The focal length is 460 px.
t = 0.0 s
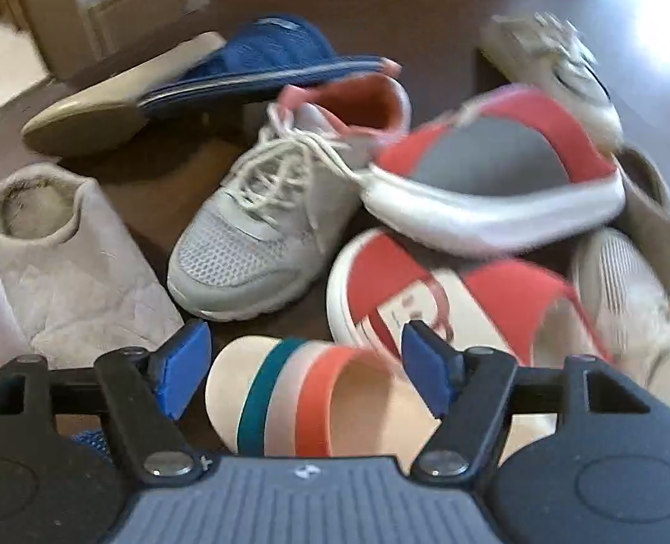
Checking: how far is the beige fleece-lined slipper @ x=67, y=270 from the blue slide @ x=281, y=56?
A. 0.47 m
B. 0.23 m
B
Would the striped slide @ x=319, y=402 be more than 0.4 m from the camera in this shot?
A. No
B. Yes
A
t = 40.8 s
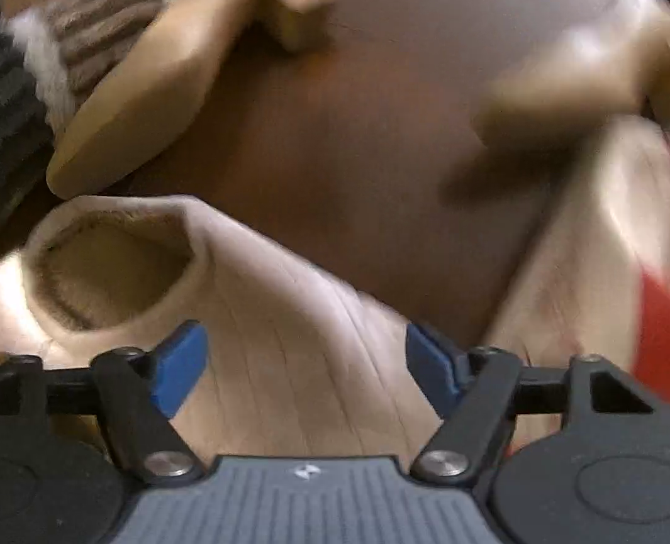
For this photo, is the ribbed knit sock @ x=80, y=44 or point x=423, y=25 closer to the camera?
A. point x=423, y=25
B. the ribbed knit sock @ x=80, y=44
B
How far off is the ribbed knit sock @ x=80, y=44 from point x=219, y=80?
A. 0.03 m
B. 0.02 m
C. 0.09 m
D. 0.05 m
C
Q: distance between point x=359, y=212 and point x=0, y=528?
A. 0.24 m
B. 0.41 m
A
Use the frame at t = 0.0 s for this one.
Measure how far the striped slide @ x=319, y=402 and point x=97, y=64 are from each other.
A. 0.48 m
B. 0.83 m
A
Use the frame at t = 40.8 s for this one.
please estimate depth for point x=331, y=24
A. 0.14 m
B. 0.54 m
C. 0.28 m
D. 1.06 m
C
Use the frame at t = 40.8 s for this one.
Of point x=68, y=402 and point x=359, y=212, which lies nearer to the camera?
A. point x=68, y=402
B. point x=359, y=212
A
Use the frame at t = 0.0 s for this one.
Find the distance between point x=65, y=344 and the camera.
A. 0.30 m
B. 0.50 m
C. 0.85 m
A
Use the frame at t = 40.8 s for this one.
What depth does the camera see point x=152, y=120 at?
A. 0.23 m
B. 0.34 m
A
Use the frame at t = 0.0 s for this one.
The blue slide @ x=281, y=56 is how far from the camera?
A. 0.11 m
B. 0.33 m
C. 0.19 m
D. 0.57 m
B
